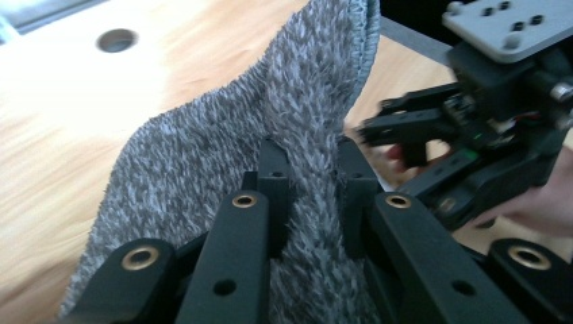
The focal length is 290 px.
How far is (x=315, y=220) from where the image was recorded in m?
0.085

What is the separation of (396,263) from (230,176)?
3.34 inches

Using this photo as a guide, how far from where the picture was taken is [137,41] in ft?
1.205

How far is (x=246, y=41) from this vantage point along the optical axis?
0.379 meters

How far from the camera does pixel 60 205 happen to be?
0.810ft

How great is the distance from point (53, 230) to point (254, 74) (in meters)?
0.219

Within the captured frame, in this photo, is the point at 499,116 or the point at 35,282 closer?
the point at 499,116

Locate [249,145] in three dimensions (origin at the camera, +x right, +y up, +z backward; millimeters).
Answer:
(-17, 8, -135)

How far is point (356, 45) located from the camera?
10.4cm

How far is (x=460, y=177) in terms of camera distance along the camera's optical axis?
16.3cm

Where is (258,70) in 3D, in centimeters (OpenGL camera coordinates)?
(-1.4, 4.5, -14.3)

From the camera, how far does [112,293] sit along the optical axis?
5.2 cm

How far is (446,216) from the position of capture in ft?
0.491

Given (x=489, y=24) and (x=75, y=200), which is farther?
(x=75, y=200)

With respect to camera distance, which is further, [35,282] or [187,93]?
[187,93]

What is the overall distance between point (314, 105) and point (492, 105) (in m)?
0.099

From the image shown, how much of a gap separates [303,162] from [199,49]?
328 millimetres

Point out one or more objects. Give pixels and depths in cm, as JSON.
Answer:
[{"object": "grey knitted cloth", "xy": [273, 132], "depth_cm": 10.3}]
